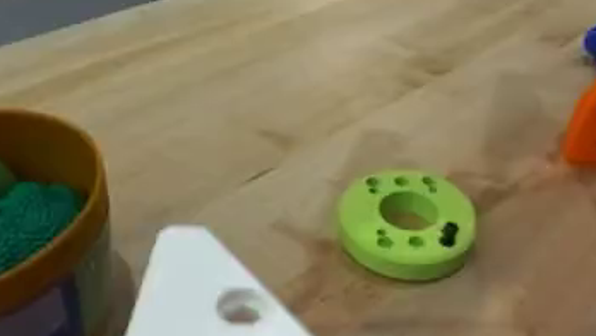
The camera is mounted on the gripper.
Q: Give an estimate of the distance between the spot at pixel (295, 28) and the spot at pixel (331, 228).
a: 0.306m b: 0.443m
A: a: 0.306m
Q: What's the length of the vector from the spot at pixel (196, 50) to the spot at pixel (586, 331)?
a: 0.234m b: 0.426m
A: b: 0.426m
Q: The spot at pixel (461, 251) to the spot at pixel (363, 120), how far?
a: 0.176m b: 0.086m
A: a: 0.176m
